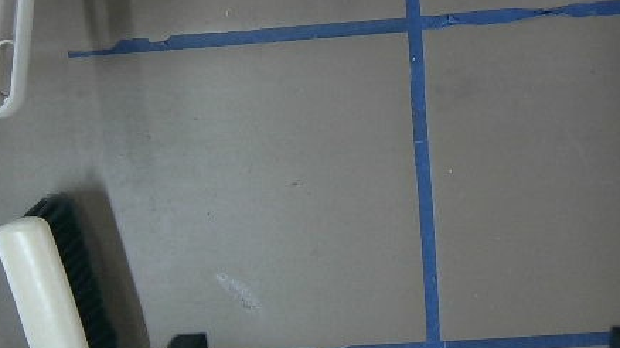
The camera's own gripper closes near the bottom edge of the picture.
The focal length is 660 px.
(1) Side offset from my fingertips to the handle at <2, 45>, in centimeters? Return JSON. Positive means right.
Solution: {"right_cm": -23.0}
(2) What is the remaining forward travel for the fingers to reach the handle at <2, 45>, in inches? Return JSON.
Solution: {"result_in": 9.9}
